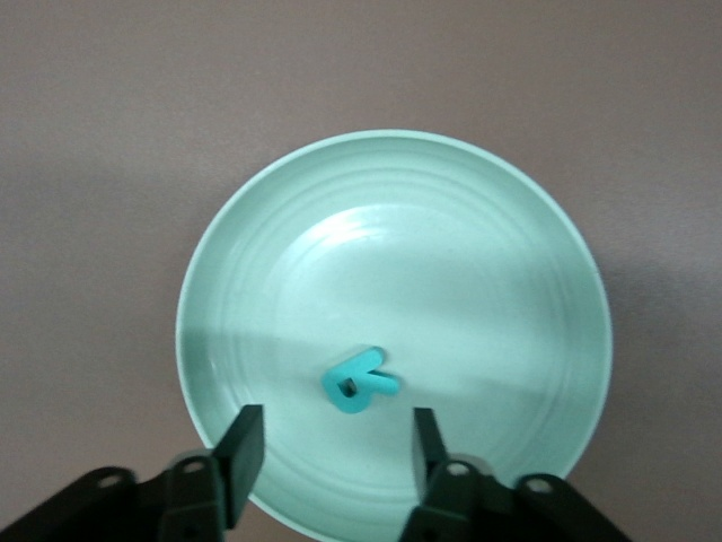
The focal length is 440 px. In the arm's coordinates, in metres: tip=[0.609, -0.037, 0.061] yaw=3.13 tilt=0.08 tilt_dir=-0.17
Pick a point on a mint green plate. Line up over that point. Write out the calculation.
Mint green plate: at (399, 242)
Where the gripper would land: (352, 392)
Error right in the picture: about 0.024 m
Error up in the picture: about 0.074 m
Picture right, in the arm's axes = (cos(yaw), sin(yaw)) = (cos(3.13), sin(3.13)) = (-1.000, 0.012)
Picture up, in the arm's axes = (-sin(yaw), cos(yaw)) = (-0.012, -1.000)
Move = error right * picture right + error up * picture up = 0.024 * (-1.000, 0.012) + 0.074 * (-0.012, -1.000) = (-0.025, -0.074) m
New position = tip + move = (0.609, -0.037) + (-0.025, -0.074) = (0.584, -0.111) m
Distance to move = sqrt((-0.025)^2 + (-0.074)^2) = 0.078 m
Lined up before moving (within 0.02 m)? 0.078 >= 0.02, so no
